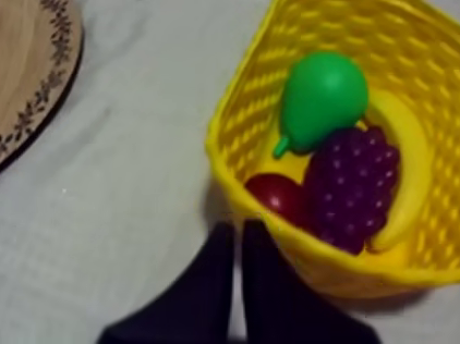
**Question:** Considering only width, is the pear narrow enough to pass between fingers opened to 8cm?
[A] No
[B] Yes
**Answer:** [B]

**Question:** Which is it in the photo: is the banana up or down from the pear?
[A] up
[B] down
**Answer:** [B]

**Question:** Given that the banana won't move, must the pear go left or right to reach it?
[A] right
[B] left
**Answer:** [A]

